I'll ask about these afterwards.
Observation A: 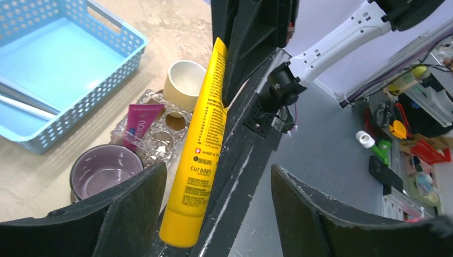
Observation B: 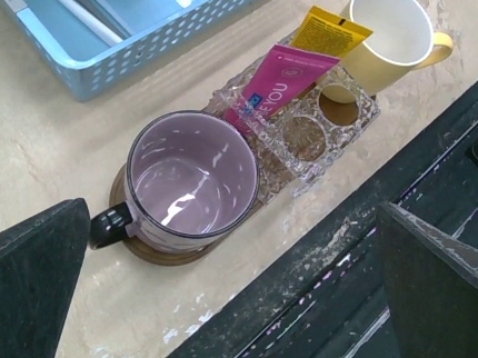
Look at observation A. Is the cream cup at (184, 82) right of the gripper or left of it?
Left
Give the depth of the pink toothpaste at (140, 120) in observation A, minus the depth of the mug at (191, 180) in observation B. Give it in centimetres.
-7.2 cm
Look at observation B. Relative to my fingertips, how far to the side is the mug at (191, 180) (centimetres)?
Left by 4.4 cm
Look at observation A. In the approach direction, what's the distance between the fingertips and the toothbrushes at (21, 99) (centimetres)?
21.8 cm
